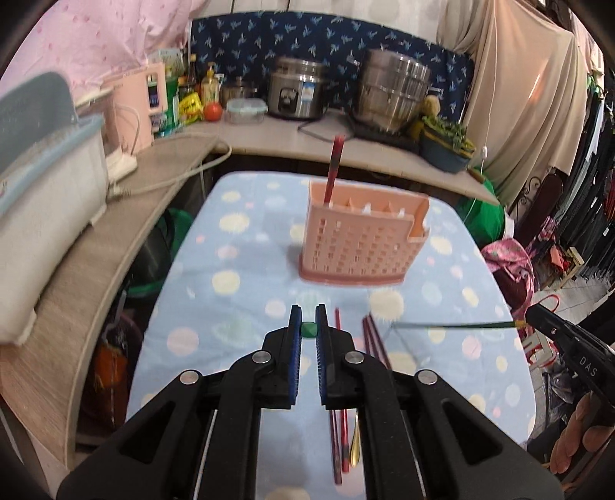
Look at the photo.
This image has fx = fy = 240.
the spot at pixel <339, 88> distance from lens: 38.8 inches
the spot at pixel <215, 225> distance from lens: 17.3 inches
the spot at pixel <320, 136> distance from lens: 29.9 inches
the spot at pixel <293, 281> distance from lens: 14.7 inches
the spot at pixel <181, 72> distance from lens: 30.4 inches
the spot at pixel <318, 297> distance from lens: 14.1 inches
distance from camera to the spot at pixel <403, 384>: 2.5 inches
